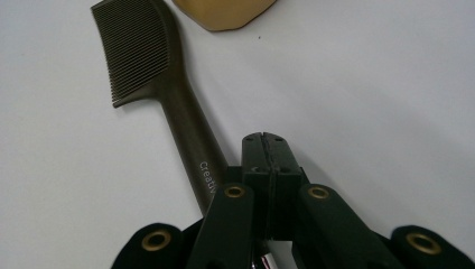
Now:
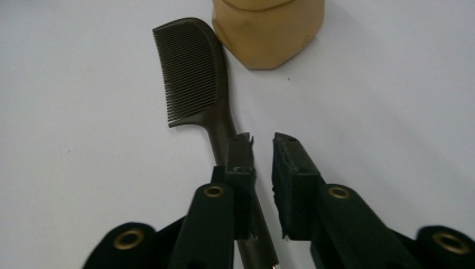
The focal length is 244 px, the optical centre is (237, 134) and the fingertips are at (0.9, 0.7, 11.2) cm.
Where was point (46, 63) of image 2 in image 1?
out of view
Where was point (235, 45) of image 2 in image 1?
[192, 3]
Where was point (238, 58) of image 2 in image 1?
[195, 20]
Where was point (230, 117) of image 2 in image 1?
[188, 84]
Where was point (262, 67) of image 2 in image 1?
[226, 28]
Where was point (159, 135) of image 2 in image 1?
[103, 118]
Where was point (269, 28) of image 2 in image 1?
out of view
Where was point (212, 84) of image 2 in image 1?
[163, 51]
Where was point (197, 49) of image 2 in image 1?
[143, 18]
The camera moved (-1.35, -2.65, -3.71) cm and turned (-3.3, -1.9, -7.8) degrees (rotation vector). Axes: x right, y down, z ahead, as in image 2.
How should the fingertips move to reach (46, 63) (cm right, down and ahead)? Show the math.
Match in image 1: out of view, so can't triangulate
Depth by eye ≈ 21.6 cm
Right of the camera ≈ -17.1 cm
Down from the camera ≈ -6.4 cm
Offset = (right, down, depth) - fingertips = (-17.1, -6.4, 21.6) - (0.9, 0.7, 11.2) = (-18.0, -7.1, 10.4) cm
Would closing now pinch that exact spot? no
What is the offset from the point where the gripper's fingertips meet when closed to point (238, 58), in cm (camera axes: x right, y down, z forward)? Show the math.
Match in image 1: (195, 20)
Lens distortion: small
Corrected for the turn = (195, 20) rotated by (3.3, 1.9, 7.8) degrees = (219, -1)
Parallax in y = -1 - 58 = -59 px
Pixels from centre = -1 - 134 = -135 px
Depth = (focal length × move down - pixels from centre × move ahead) / parallax = (244 × (-2.65) - (-135) × (-3.71)) / (-59) = (-646.6 - 500.85) / (-59) = -1147.45 / (-59) = 19.4 cm
Right of the camera = (x - centre x) × depth / focal length = (238 - 237) × 19.4 / 244 = 0.1 cm
Down from the camera = (y - centre y) × depth / focal length = (58 - 134) × 19.4 / 244 = -6.0 cm
Offset = (right, down, depth) - fingertips = (0.1, -6.0, 19.4) - (0.9, 0.7, 11.2) = (-0.8, -6.7, 8.2) cm
Would closing now pinch that exact spot? no
